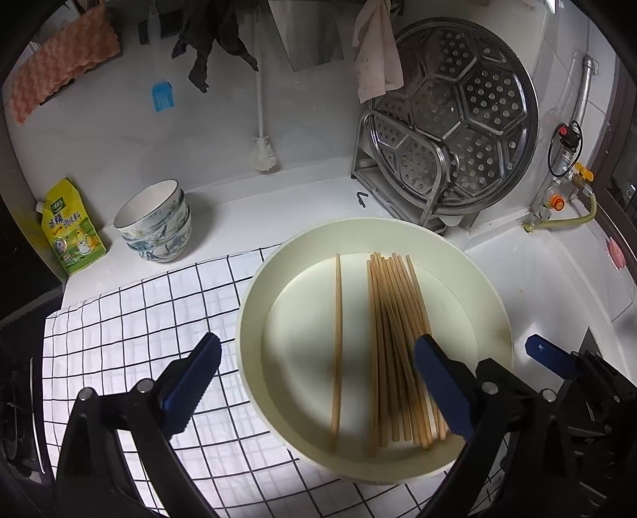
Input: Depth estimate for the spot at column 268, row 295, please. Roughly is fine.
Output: 0.27 m.
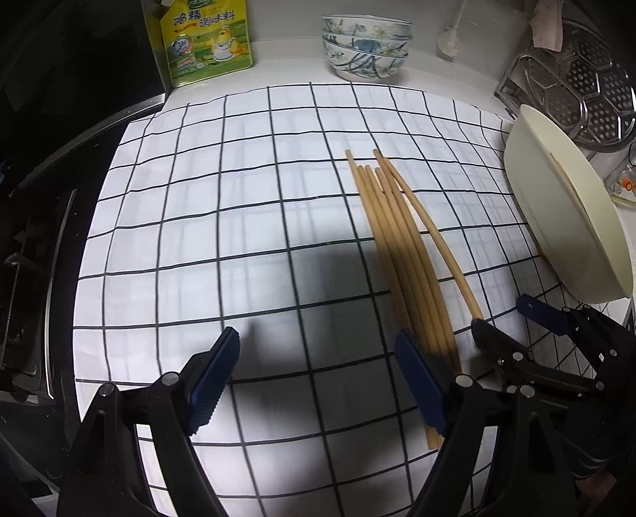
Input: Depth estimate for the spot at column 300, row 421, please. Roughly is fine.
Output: 0.12 m.
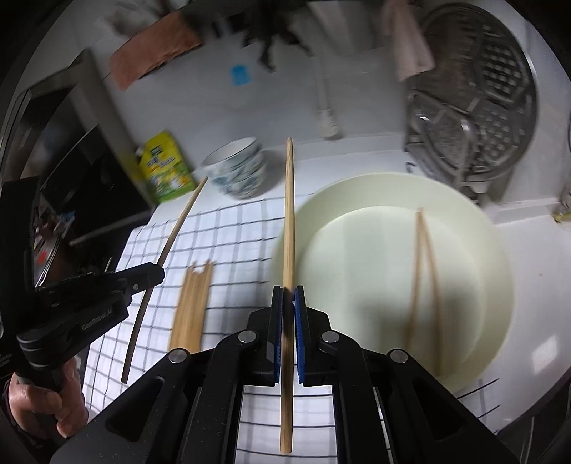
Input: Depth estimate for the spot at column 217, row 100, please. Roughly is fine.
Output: 0.39 m.
